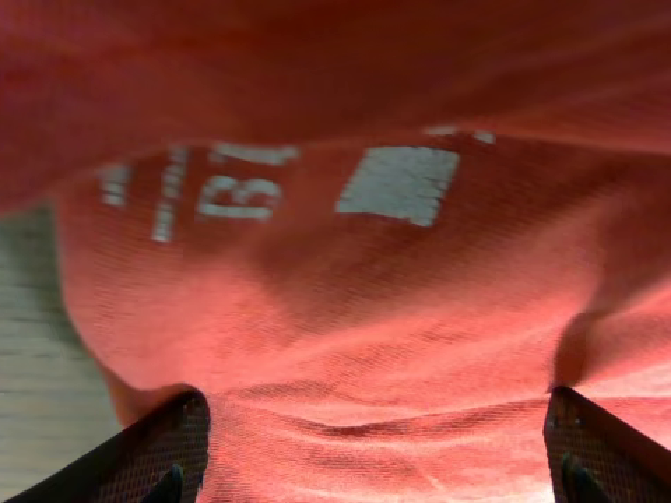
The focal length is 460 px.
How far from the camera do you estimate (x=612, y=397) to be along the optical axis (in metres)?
0.108

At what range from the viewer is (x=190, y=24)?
5.5 cm

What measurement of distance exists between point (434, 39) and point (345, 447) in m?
0.093

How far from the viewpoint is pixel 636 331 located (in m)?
0.095

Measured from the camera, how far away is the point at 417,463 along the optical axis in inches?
4.65

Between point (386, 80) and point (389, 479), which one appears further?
point (389, 479)

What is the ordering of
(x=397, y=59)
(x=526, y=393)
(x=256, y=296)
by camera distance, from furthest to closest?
(x=526, y=393)
(x=256, y=296)
(x=397, y=59)

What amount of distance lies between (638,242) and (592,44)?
0.132ft

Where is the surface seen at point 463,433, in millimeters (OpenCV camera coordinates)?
(32, 46, 112)

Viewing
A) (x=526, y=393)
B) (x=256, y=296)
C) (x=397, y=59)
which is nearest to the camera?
(x=397, y=59)

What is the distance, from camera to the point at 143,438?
74mm

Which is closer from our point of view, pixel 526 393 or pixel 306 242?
pixel 306 242

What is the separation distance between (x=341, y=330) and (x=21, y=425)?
0.070 meters

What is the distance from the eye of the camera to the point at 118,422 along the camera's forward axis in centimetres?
10.0

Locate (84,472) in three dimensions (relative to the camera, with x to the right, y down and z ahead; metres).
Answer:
(-0.034, 0.030, 0.063)

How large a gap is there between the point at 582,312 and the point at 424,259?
0.128 feet

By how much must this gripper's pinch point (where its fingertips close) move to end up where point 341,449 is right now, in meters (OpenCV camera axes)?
(-0.004, 0.015, 0.016)

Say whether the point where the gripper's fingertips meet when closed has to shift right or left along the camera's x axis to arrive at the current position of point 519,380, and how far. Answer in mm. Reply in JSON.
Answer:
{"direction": "right", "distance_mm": 37}

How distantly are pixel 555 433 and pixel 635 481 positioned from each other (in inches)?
1.04

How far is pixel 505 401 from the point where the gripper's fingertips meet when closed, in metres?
0.036

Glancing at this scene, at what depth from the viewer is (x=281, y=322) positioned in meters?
0.083

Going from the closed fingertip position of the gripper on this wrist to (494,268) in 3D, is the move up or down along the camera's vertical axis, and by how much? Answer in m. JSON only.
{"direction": "up", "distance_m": 0.031}

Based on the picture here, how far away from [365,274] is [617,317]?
5.7 centimetres

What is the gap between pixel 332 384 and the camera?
95 mm

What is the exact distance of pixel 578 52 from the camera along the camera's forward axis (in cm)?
6.1

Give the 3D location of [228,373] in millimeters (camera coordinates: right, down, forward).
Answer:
(-21, 24, 92)

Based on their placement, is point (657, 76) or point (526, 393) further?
point (526, 393)
